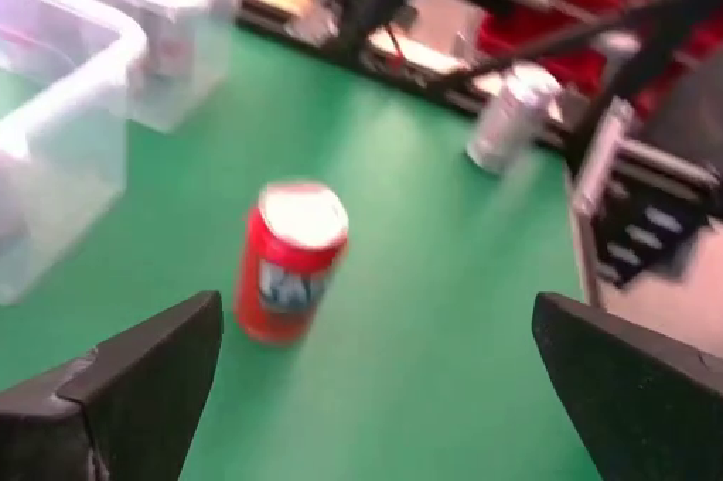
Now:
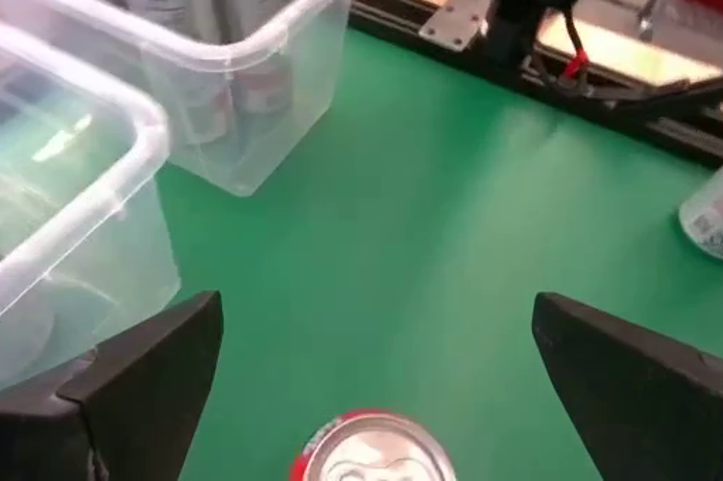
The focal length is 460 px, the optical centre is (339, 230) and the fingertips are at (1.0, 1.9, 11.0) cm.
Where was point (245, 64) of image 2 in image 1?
[181, 11]
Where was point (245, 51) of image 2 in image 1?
[181, 2]
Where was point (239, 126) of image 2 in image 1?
[154, 83]
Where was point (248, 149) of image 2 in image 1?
[164, 99]
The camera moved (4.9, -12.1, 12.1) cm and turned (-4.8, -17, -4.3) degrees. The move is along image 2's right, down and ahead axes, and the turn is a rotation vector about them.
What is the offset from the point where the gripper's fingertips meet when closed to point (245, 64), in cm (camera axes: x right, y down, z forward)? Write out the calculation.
Same point in image 1: (181, 11)
Lens distortion: small
Without the rotation = (181, 11) rotated by (4.8, 17, 4.3) degrees = (337, -32)
Disparity in y = -32 - 64 = -96 px
Pixels from centre = -32 - 230 = -262 px
Depth = (focal length * move down - pixels from centre * move ahead) / disparity = (460 * (-12.1) - (-262) * 12.1) / (-96) = (-5566 - (-3170.2)) / (-96) = -2395.8 / (-96) = 25.0 cm
Right of the camera = (x - centre x) * depth / focal length = (245 - 339) * 25.0 / 460 = -5.1 cm
Down from the camera = (y - centre y) * depth / focal length = (64 - 230) * 25.0 / 460 = -9.0 cm
Offset = (right, down, depth) - fingertips = (-5.1, -9.0, 25.0) - (1.0, 1.9, 11.0) = (-6.1, -10.9, 14.0) cm
Would the fingertips close on that exact spot? no
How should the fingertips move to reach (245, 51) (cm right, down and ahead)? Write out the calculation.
Same point in image 1: (181, 2)
Lens distortion: small
Without the rotation = (181, 2) rotated by (4.8, 17, 4.3) degrees = (338, -41)
Disparity in x = 338 - 245 = 93 px
Pixels from centre = 338 - 339 = -1 px
Depth = (focal length * move right - pixels from centre * move ahead) / disparity = (460 * 4.9 - (-1) * 12.1) / 93 = (2254 - (-12.1)) / 93 = 2266.1 / 93 = 24.4 cm
Right of the camera = (x - centre x) * depth / focal length = (245 - 339) * 24.4 / 460 = -5.0 cm
Down from the camera = (y - centre y) * depth / focal length = (51 - 230) * 24.4 / 460 = -9.5 cm
Offset = (right, down, depth) - fingertips = (-5.0, -9.5, 24.4) - (1.0, 1.9, 11.0) = (-6.0, -11.4, 13.4) cm
Would the fingertips close on that exact spot? no
